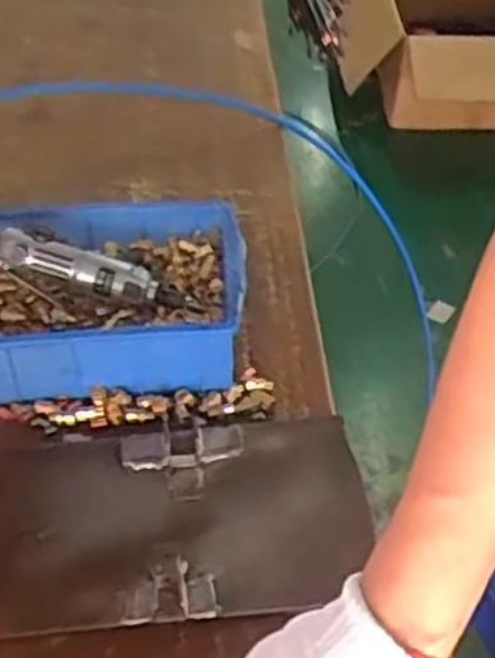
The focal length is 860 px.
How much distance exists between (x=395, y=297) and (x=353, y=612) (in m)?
1.830

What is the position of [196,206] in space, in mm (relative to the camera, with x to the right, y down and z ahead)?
(-51, -123, 864)

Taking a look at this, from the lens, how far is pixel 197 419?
76.0cm

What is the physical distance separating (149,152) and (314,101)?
1499 mm

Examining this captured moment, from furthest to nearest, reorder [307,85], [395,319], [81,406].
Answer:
[307,85]
[395,319]
[81,406]

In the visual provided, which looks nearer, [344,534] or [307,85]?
[344,534]

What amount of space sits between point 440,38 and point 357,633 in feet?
8.347

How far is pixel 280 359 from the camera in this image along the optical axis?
0.821 meters

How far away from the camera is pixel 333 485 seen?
27.46 inches

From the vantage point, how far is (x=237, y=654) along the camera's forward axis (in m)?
0.603

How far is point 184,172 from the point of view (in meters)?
1.161

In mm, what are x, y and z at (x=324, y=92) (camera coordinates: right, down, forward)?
(225, -689, 2506)

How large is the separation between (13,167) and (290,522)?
0.643 m

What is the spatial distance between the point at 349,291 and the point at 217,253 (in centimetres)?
133.6

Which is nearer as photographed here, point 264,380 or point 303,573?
point 303,573

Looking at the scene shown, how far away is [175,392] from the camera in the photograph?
0.768 m

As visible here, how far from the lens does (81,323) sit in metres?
0.851

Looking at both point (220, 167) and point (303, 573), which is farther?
point (220, 167)

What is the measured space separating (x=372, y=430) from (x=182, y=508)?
1.131 meters

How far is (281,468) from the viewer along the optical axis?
70.7 centimetres

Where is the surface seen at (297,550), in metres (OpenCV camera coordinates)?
(0.038, 0.171, 0.657)

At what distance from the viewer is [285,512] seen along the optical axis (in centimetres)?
67.8

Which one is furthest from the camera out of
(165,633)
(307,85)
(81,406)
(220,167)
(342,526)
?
(307,85)
